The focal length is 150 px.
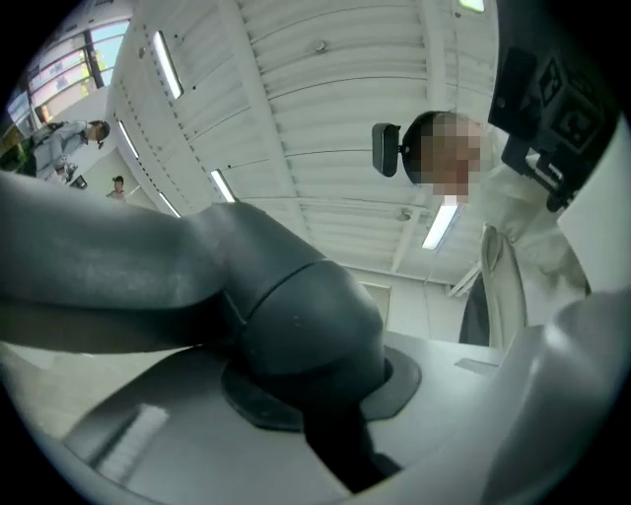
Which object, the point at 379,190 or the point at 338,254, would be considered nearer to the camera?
the point at 379,190

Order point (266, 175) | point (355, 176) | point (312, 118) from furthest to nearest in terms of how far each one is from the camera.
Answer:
point (266, 175), point (355, 176), point (312, 118)

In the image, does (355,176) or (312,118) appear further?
(355,176)

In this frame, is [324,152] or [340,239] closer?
[324,152]

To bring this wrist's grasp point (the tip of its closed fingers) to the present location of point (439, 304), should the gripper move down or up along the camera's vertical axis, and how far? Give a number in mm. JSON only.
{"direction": "down", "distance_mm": 912}

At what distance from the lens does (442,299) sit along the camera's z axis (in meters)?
2.14

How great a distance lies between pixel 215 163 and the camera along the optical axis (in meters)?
2.02

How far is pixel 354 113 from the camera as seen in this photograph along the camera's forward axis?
3.540 ft

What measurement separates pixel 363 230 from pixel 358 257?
699 millimetres

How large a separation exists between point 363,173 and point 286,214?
1433mm

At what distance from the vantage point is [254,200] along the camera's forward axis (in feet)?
7.91

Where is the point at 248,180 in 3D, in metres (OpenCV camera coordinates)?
(-1.034, -1.101, 2.132)

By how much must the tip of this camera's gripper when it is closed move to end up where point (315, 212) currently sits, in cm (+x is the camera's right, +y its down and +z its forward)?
(2.1, -63.3, 213.4)

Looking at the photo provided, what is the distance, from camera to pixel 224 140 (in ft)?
5.42

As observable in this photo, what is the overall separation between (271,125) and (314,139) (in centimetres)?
50.3

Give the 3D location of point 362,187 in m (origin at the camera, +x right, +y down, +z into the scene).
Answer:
(0.579, -0.750, 1.666)

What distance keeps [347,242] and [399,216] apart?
3.864ft

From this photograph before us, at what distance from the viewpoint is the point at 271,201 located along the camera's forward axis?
2.32 meters

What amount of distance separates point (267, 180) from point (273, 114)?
925 mm

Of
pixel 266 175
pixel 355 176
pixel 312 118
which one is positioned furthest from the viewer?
pixel 266 175

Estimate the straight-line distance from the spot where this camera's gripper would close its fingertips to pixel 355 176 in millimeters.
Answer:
1793

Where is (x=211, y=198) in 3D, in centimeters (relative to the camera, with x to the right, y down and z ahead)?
(-224.2, -112.6, 278.8)

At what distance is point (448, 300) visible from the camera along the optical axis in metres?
2.10

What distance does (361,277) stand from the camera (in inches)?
109.37

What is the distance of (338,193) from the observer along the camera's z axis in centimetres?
184.5

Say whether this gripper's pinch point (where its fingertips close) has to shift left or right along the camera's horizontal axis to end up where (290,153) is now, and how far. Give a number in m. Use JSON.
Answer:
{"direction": "left", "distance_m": 0.297}

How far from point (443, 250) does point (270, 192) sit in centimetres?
279.9
